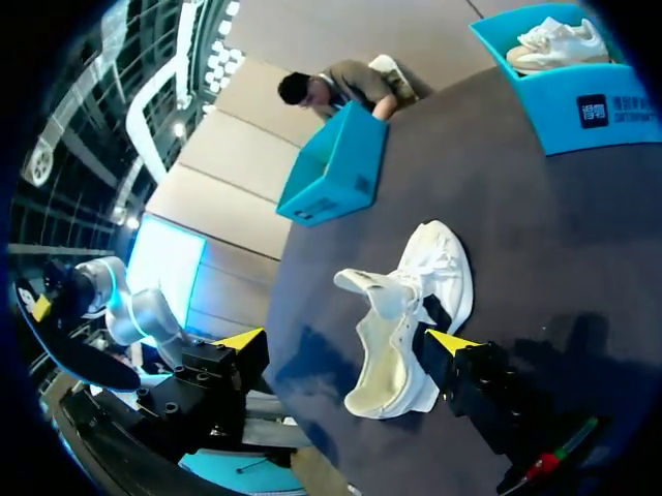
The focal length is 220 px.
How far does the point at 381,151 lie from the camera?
0.563 meters

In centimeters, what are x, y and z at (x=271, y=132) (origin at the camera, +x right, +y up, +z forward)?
(-87.4, 143.6, 218.2)

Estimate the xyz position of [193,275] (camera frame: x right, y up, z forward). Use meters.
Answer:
(-1.231, -0.172, 1.456)

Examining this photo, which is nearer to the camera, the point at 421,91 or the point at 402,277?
the point at 402,277

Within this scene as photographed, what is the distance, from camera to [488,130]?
293 millimetres

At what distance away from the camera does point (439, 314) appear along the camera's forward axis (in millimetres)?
242

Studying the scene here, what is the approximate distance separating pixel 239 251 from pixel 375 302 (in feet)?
6.224

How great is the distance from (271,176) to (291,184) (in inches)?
64.94

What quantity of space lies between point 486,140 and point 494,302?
285 millimetres

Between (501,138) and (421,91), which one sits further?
(421,91)

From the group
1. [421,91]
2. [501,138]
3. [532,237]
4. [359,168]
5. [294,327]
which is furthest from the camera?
[421,91]

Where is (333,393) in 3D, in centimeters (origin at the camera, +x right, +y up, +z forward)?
(-2.7, -31.1, 41.5)

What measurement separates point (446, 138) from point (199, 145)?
2.369 metres

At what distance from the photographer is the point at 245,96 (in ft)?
5.831

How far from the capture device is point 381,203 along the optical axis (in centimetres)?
49.8

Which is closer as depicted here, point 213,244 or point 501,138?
point 501,138

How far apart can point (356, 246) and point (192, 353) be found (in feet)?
1.552

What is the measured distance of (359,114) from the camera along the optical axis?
526mm

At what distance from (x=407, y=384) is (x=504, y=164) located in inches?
13.84

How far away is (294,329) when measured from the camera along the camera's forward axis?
65.7 cm

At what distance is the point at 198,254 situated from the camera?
1.492 metres

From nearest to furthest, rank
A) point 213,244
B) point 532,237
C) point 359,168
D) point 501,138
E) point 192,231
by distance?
point 532,237
point 501,138
point 359,168
point 192,231
point 213,244

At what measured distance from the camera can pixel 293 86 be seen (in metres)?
0.827
